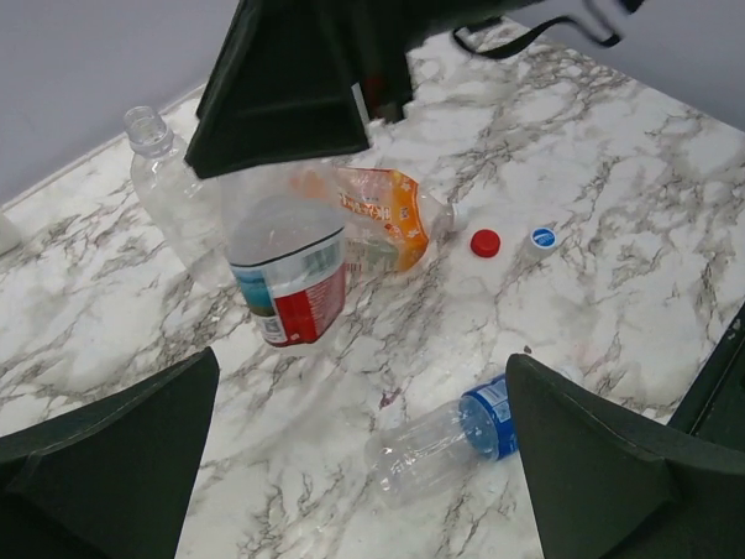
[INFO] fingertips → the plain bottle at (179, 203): 31.1 cm
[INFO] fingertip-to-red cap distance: 41.6 cm
